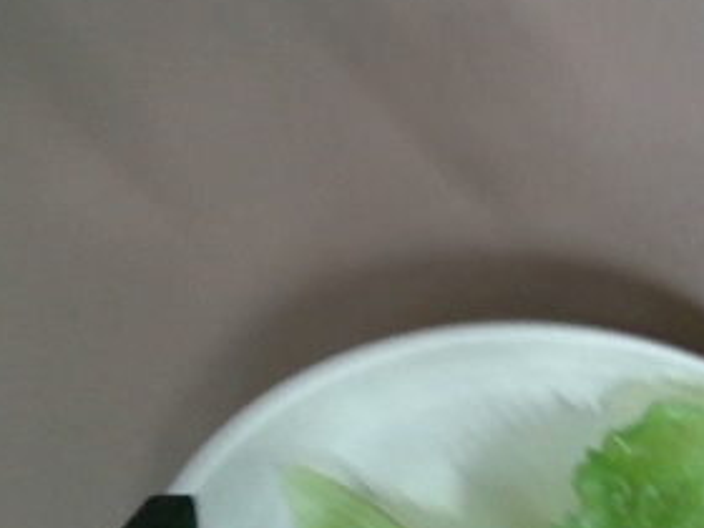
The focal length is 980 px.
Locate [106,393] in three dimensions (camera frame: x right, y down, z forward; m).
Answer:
(-0.070, 0.037, 0.304)

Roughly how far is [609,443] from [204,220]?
126 mm

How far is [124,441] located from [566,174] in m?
0.155

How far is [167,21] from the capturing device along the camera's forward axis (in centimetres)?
26.2

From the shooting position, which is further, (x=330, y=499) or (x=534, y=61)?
(x=330, y=499)

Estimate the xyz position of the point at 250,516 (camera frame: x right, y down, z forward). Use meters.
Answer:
(-0.027, 0.071, 0.290)

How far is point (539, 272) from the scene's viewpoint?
26.0cm

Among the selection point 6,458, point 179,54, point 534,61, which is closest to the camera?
point 534,61

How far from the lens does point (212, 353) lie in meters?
0.292

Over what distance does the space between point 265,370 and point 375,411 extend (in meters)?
0.036

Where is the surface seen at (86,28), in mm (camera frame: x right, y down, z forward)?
(-69, -63, 268)

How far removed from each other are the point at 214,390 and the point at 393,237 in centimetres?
7.2

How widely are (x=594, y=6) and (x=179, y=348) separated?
152mm

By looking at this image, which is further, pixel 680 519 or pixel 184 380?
pixel 184 380

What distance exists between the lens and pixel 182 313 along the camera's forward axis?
29.0cm

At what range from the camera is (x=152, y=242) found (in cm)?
28.4

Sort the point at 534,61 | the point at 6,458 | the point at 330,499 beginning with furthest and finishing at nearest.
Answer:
1. the point at 6,458
2. the point at 330,499
3. the point at 534,61

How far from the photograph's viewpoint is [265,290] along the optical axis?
281mm

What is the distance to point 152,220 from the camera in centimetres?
28.2

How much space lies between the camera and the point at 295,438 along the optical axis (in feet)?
0.903

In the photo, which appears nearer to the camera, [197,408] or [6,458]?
[197,408]

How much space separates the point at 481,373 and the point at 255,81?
0.320ft

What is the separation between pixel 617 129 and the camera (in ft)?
0.793
